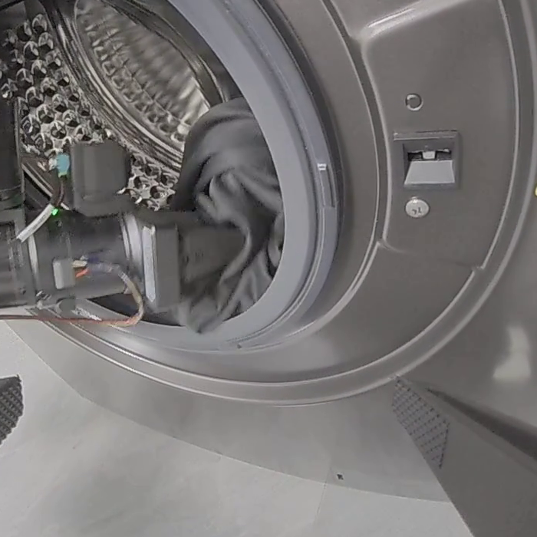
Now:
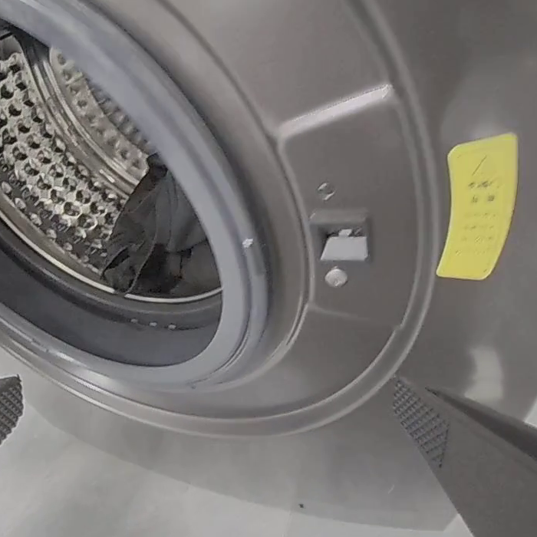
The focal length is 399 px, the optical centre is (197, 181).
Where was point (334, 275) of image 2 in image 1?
[415, 205]
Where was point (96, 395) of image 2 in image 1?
[129, 360]
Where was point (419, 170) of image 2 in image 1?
[520, 72]
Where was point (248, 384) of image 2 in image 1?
[301, 342]
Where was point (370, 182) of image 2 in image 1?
[464, 90]
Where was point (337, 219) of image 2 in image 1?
[423, 136]
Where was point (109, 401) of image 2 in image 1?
[143, 366]
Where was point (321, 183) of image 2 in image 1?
[408, 94]
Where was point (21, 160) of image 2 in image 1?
[48, 123]
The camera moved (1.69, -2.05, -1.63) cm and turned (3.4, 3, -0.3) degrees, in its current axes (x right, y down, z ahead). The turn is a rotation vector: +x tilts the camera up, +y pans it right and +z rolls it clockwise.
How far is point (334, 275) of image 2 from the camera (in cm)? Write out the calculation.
Same point in image 1: (415, 205)
Lens distortion: too large to triangulate
Depth ≈ 15.5 cm
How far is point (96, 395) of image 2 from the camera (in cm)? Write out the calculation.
Same point in image 1: (129, 360)
Lens distortion: too large to triangulate
Depth ≈ 36.5 cm
